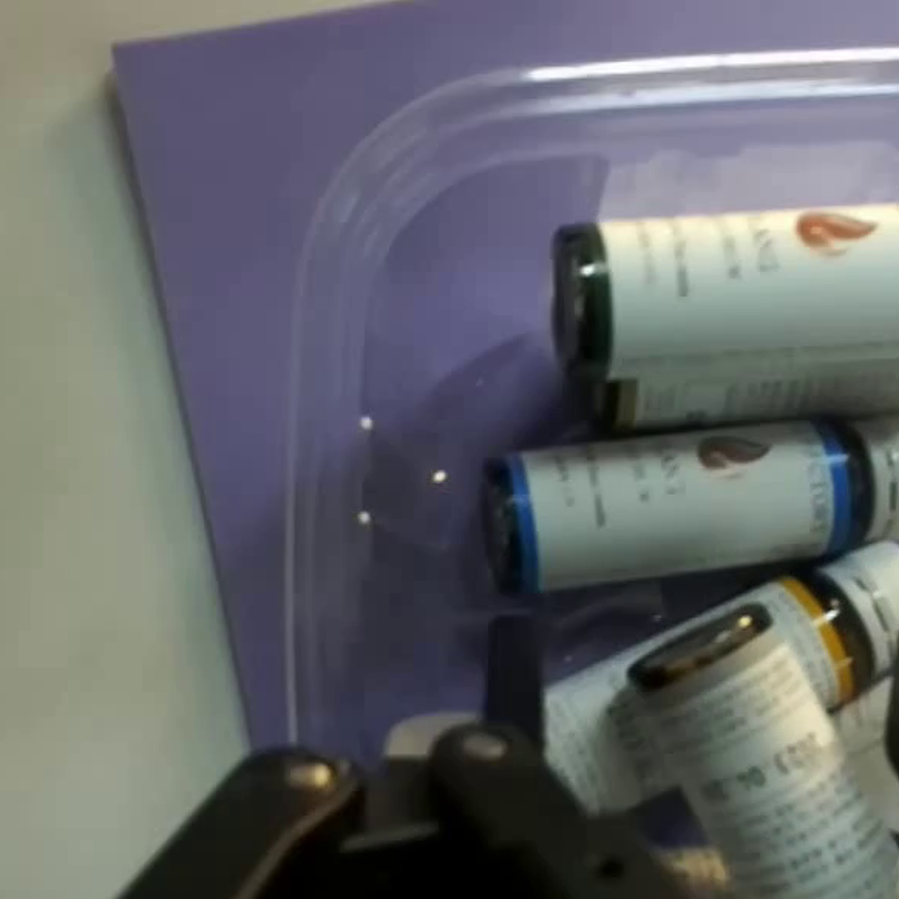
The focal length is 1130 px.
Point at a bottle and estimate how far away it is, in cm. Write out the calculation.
Location: (646, 507)
Edge pixels: (710, 431), (726, 566)
Span in pixels = sqrt((726 - 710)^2 + (566 - 431)^2) = 136 px
Physical span ≈ 2.2 cm
Depth = focal length * physical span / span in pixels = 1130 * 2.2 / 136 = 18.3 cm
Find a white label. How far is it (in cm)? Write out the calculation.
Location: (791, 275)
Edge pixels: (769, 212), (779, 346)
Span in pixels = sqrt((779 - 769)^2 + (346 - 212)^2) = 134 px
Physical span ≈ 2.0 cm
Depth = focal length * physical span / span in pixels = 1130 * 2.0 / 134 = 16.9 cm
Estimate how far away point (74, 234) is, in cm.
20.3
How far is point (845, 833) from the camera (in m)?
0.167
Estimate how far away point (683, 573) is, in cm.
20.3
